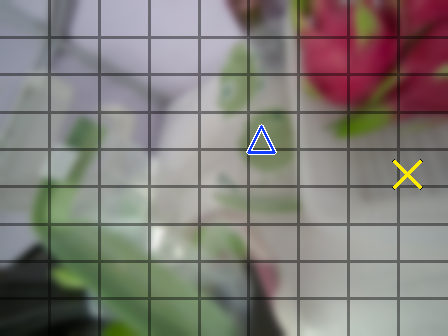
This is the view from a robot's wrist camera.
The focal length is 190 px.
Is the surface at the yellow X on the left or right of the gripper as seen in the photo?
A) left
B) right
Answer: B) right
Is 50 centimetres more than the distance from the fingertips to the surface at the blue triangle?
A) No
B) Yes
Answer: B) Yes
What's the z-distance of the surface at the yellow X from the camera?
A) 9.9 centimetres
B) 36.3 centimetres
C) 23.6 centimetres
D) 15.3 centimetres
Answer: C) 23.6 centimetres
